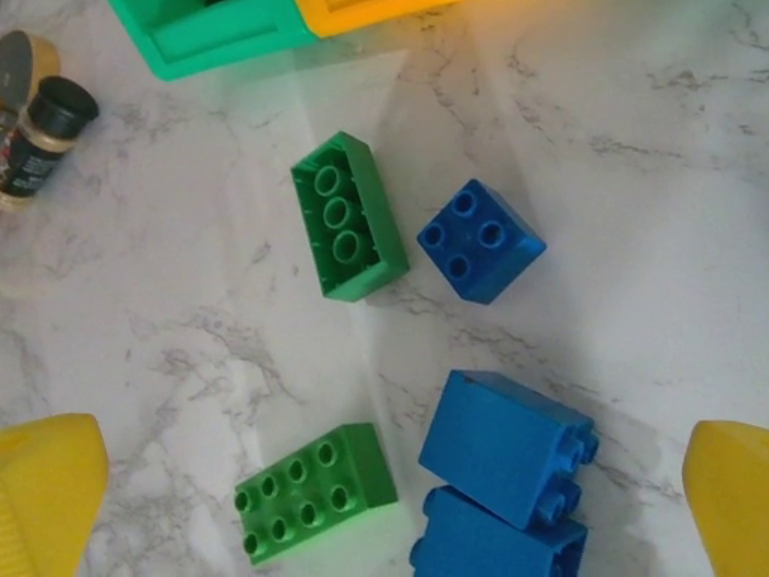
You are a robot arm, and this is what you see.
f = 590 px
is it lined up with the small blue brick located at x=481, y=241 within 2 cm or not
no

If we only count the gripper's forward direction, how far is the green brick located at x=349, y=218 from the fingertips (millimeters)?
146

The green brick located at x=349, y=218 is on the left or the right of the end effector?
left

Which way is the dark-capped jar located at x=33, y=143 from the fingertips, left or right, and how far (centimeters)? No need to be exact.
left: 25

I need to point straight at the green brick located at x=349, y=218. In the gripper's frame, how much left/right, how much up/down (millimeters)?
left: 19, down: 26

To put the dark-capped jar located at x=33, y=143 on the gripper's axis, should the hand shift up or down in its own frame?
down

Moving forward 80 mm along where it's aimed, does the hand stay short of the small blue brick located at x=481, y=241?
yes

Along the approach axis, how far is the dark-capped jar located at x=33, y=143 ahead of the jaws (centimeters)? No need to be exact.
32

